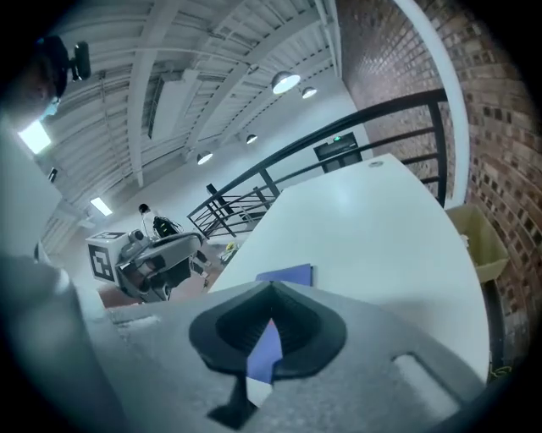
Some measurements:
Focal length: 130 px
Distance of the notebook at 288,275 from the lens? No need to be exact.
About 0.3 m
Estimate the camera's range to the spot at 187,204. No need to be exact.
About 4.1 m
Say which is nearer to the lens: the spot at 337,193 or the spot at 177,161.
The spot at 337,193
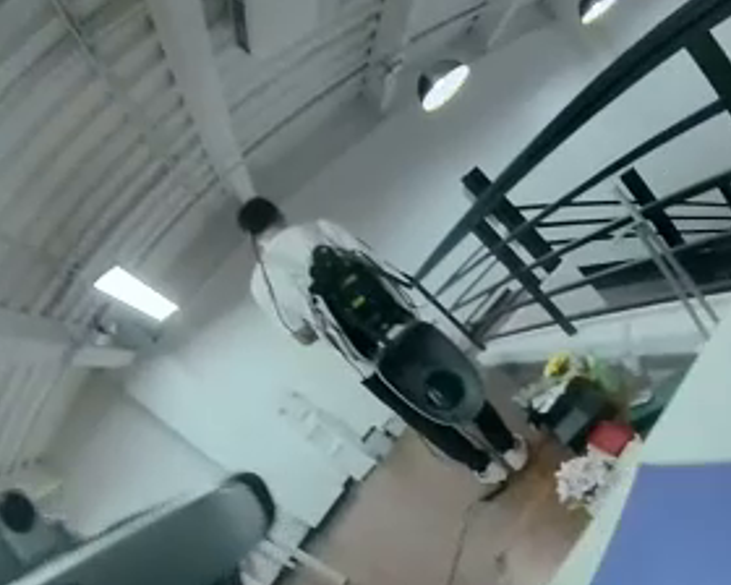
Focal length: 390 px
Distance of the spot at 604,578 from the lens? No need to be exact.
About 0.1 m
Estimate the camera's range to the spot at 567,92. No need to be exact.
About 5.3 m
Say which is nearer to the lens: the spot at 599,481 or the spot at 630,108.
The spot at 599,481
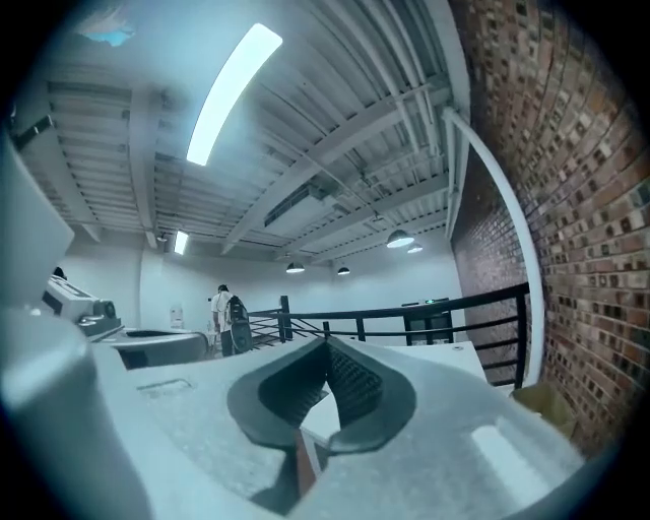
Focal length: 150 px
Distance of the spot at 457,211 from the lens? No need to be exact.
About 2.6 m
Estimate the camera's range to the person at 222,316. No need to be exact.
About 2.0 m
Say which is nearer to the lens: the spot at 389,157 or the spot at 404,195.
The spot at 389,157
